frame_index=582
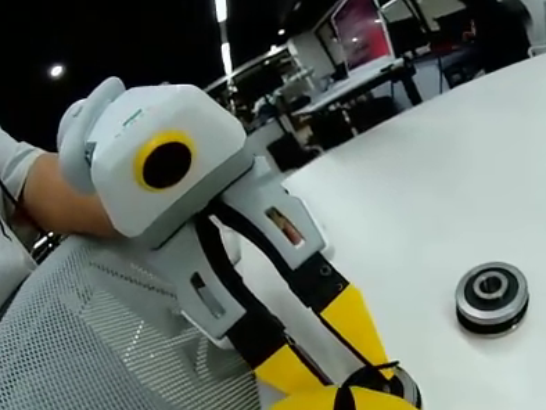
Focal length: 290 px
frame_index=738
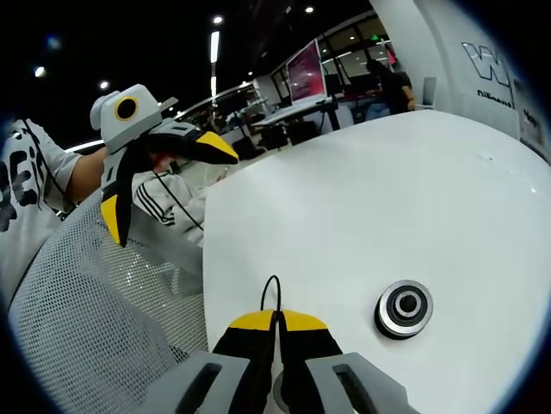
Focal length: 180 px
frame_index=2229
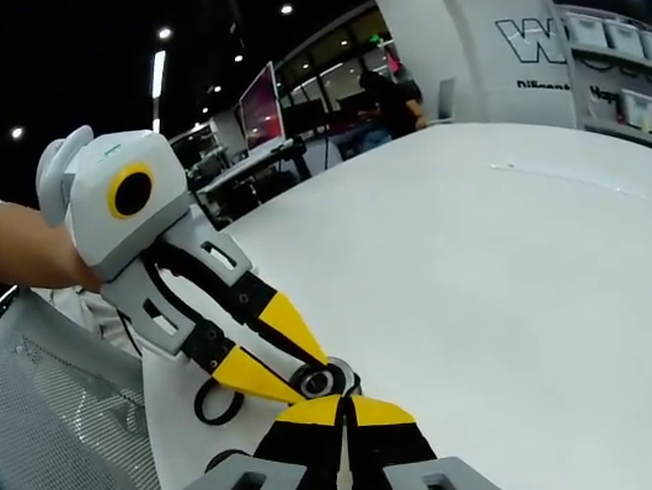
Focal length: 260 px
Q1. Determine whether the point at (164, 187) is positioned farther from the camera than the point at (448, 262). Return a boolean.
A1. false

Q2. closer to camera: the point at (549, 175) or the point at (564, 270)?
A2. the point at (564, 270)

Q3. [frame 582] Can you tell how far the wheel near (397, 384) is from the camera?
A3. 107 millimetres

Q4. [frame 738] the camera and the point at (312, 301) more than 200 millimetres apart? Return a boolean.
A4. false

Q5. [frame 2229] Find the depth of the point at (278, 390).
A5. 115 millimetres

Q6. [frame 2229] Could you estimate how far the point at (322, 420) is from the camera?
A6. 78 millimetres

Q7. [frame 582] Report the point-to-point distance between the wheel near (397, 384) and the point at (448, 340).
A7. 45 millimetres

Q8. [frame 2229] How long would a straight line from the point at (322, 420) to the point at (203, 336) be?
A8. 76 millimetres

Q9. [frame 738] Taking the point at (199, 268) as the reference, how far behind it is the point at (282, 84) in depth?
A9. 3838 millimetres

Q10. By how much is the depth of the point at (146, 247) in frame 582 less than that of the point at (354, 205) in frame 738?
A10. 69 millimetres

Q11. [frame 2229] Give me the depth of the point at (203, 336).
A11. 119 millimetres

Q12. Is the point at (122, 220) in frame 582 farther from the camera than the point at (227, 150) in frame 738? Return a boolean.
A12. false

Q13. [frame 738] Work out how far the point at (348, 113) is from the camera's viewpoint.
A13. 1586 millimetres

